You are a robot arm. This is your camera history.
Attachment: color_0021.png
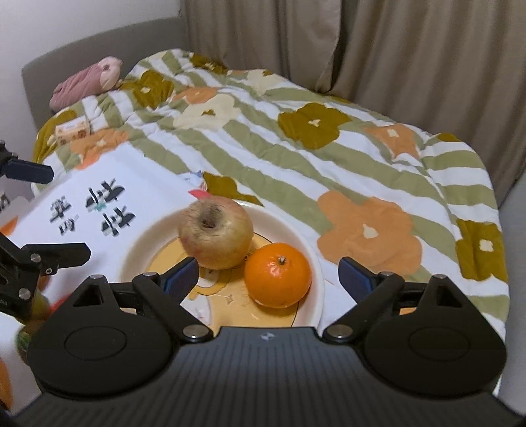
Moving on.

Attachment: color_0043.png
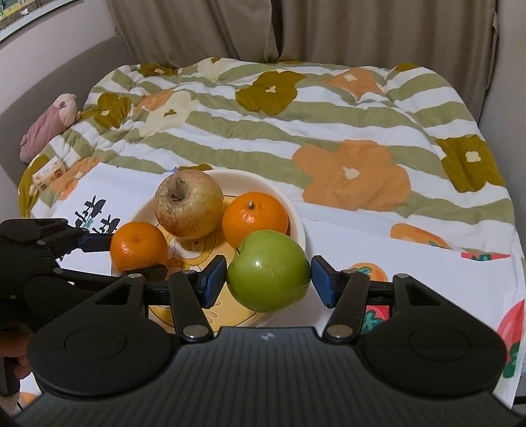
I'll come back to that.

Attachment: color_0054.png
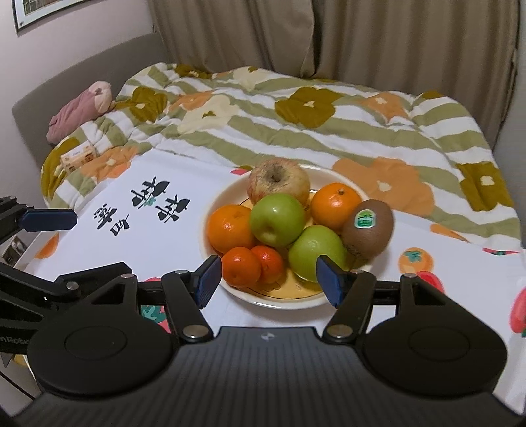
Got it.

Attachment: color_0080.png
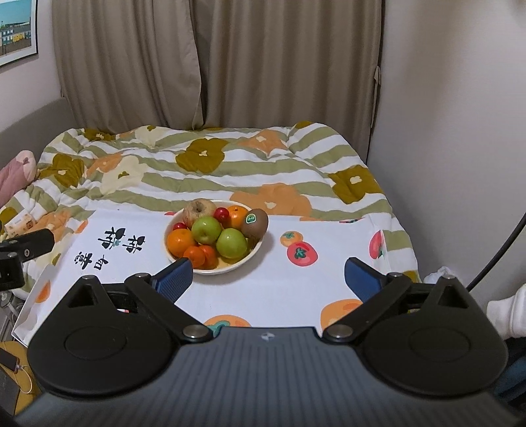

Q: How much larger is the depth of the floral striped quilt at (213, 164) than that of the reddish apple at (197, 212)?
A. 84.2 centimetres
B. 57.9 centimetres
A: B
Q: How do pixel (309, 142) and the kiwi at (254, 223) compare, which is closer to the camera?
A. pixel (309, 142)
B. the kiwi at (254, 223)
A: B
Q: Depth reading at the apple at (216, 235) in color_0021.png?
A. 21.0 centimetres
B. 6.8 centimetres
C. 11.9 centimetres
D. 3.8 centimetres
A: A
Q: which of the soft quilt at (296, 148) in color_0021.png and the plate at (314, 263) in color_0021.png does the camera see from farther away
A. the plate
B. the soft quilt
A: B
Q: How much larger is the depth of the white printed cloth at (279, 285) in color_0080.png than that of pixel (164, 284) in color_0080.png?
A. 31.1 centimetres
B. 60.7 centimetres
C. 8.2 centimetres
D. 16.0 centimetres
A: A
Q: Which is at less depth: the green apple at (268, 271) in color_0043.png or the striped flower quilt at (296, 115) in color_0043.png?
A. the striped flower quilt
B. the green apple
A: B
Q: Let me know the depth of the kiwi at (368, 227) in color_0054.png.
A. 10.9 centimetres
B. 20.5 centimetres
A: B
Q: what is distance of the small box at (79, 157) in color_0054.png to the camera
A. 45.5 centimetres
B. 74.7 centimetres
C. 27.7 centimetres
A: B
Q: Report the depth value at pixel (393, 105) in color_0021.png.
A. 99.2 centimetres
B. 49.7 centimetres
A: A
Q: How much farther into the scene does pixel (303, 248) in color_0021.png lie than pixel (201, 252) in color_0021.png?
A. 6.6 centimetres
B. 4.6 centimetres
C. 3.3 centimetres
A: C
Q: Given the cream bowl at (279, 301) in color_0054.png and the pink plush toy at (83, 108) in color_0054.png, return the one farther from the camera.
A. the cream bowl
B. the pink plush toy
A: B
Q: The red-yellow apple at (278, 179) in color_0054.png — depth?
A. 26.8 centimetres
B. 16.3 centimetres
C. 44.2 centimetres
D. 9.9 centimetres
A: A
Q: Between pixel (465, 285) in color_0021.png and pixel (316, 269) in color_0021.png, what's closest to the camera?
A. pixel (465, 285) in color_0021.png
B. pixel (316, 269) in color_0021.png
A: B
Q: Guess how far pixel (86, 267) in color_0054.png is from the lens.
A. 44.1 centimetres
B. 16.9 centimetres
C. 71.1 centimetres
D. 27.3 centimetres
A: D
